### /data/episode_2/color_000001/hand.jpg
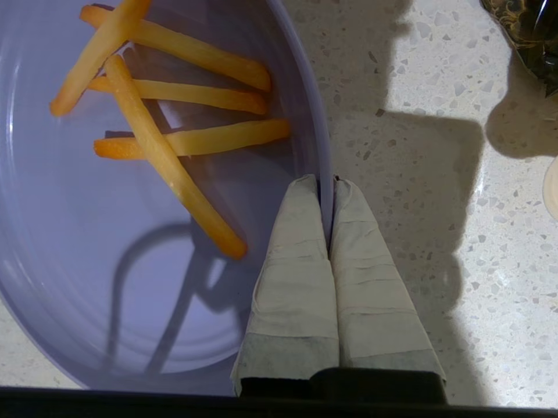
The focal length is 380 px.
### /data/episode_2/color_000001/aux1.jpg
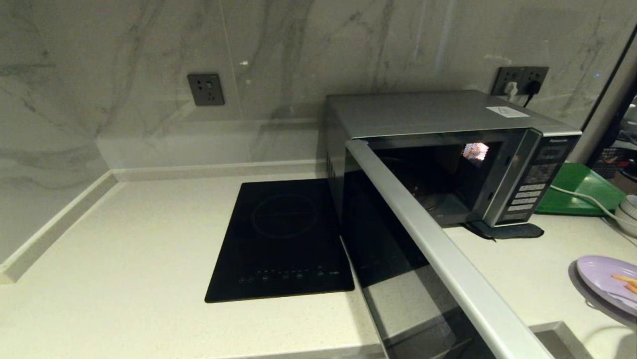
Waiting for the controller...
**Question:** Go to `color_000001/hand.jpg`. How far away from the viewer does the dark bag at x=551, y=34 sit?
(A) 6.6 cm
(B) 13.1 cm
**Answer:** B

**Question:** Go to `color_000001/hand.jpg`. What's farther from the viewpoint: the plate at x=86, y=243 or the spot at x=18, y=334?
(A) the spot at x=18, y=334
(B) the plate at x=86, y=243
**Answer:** A

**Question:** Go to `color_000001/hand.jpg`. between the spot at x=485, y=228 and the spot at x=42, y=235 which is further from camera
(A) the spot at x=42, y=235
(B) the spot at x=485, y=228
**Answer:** A

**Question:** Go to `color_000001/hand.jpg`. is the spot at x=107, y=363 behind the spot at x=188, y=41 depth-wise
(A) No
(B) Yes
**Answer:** B

